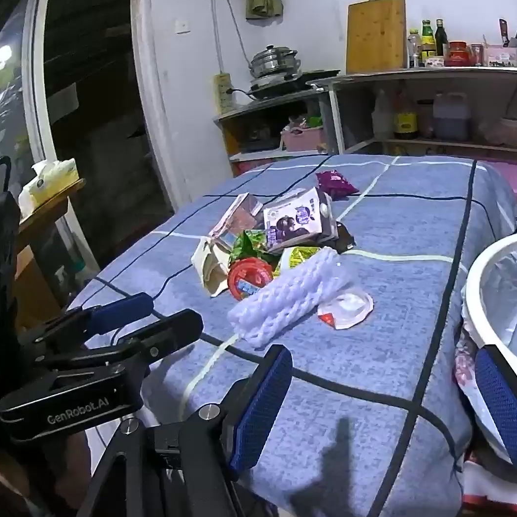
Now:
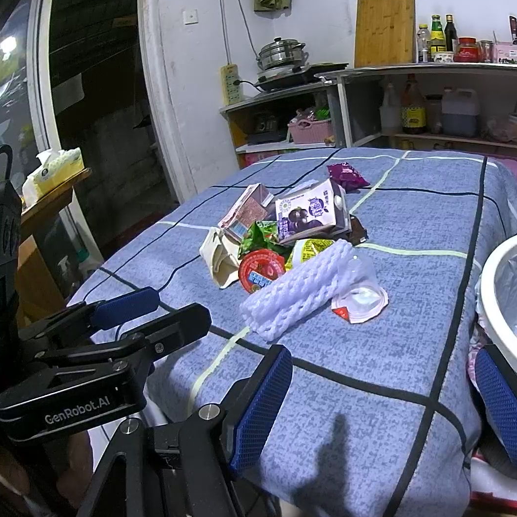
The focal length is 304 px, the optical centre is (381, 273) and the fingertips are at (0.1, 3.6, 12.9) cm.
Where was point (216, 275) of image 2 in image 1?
[207, 283]
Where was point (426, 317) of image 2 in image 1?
[410, 321]
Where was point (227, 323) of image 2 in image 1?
[216, 330]
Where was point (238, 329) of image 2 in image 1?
[227, 337]
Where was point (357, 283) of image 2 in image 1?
[343, 289]
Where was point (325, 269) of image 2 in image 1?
[311, 276]
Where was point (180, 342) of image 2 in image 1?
[174, 347]
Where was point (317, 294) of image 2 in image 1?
[303, 301]
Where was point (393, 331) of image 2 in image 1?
[377, 336]
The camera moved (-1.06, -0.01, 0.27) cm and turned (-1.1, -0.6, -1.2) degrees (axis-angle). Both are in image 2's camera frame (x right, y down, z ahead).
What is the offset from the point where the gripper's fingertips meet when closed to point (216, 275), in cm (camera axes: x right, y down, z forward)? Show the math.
In image 1: (207, 283)
Lens distortion: too large to triangulate
Depth by eye ≈ 28.3 cm
Right of the camera ≈ -17.1 cm
Down from the camera ≈ 0.2 cm
Offset = (right, down, depth) - fingertips = (-17.1, 0.2, 28.3) - (0.1, 3.6, 12.9) = (-17.2, -3.4, 15.4) cm
Between the fingers? no
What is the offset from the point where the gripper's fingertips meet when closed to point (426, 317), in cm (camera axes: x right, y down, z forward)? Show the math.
In image 1: (410, 321)
Lens distortion: small
Without the rotation = (410, 321) rotated by (1.1, 0.6, 1.2) degrees = (412, 316)
Parallax in x = 412 - 426 = -14 px
Pixels from centre = 412 - 381 = 31 px
Depth = (focal length * move right - pixels from centre * move ahead) / parallax = (304 * (-1.06) - 31 * 0.27) / (-14) = (-322.24 - 8.37) / (-14) = -330.61 / (-14) = 23.6 cm
Right of the camera = (x - centre x) * depth / focal length = (426 - 381) * 23.6 / 304 = 3.5 cm
Down from the camera = (y - centre y) * depth / focal length = (317 - 273) * 23.6 / 304 = 3.4 cm
Offset = (right, down, depth) - fingertips = (3.5, 3.4, 23.6) - (0.1, 3.6, 12.9) = (3.4, -0.2, 10.7) cm
Between the fingers? no
